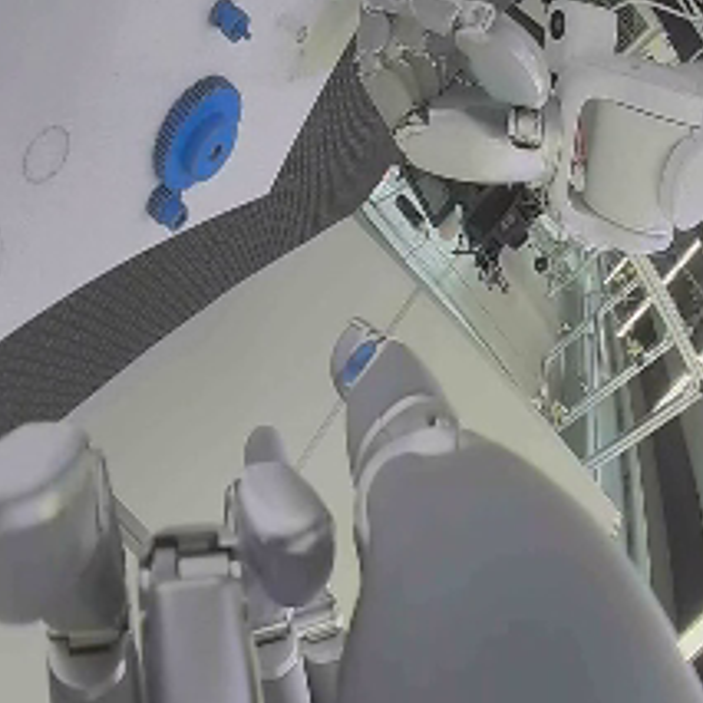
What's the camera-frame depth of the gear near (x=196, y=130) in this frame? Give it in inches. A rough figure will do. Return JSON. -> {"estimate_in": 10}
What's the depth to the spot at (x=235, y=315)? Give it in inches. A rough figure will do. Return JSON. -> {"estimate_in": 40}
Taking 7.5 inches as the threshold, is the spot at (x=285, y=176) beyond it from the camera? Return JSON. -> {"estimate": true}
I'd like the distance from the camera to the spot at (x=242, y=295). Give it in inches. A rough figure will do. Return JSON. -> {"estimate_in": 41}
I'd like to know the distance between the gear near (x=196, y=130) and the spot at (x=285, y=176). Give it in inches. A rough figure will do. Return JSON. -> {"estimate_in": 8}
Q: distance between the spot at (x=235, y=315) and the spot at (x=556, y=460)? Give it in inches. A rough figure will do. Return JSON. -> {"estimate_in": 36}
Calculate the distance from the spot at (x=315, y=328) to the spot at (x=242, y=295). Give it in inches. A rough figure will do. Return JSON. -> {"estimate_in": 7}
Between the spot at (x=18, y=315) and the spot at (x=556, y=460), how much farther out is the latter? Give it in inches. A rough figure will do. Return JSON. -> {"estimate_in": 38}
